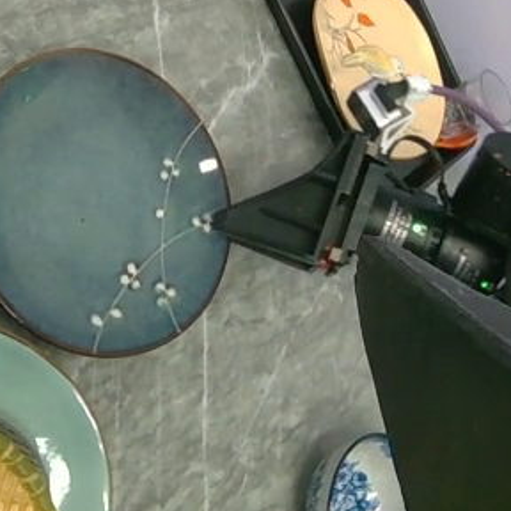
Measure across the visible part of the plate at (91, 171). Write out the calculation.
Actual span ≈ 21.0 cm
Edges: (93, 50), (93, 355)
Apparent span = 355 − 50 = 305 px
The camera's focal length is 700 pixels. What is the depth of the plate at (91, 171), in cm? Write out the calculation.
Distance from the camera = focal length × actual span ÷ apparent span = 700 × 21.0 ÷ 305 = 48.2 cm
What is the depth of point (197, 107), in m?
0.578
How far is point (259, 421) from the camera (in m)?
0.537
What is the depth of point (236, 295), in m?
0.554
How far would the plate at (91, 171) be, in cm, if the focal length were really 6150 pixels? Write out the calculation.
Distance from the camera = focal length × actual span ÷ apparent span = 6150 × 21.0 ÷ 305 = 423.4 cm
